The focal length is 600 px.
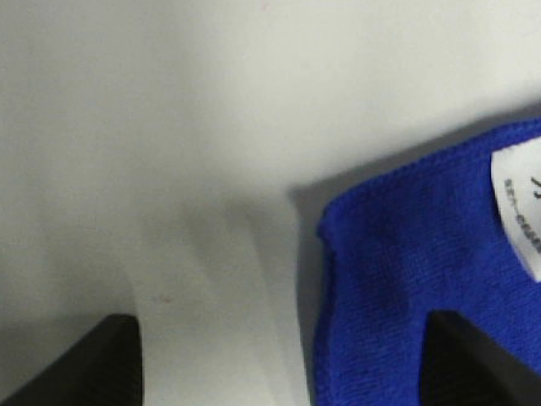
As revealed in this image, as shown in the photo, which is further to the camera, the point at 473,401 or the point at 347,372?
the point at 347,372

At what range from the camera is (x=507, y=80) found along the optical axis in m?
0.151

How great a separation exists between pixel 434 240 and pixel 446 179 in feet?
0.050

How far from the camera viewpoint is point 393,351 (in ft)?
0.488

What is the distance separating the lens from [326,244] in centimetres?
13.7

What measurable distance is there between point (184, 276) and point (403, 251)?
2.11 inches

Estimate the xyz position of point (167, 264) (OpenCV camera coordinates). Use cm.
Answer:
(-2.2, 1.3, 12.9)

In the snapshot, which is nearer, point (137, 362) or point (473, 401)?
point (473, 401)

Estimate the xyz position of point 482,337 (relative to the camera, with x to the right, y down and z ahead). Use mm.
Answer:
(37, 23, 105)

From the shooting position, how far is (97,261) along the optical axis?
0.406 feet

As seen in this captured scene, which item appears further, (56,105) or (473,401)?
(56,105)

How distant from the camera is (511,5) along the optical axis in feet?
0.485

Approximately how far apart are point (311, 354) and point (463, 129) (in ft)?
0.219

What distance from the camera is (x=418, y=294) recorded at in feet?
0.486

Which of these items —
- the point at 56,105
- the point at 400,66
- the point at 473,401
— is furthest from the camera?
the point at 400,66

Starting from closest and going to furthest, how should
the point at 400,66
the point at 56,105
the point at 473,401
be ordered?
the point at 473,401 → the point at 56,105 → the point at 400,66

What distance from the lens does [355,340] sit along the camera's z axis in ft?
0.479

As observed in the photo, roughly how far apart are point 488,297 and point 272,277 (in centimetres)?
6.0

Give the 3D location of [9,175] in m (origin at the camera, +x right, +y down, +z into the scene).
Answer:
(-0.050, -0.005, 0.115)

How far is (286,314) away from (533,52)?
0.297ft

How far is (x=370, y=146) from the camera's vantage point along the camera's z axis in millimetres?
141

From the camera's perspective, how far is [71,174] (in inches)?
4.69

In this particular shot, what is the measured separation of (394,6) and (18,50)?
8.1 cm
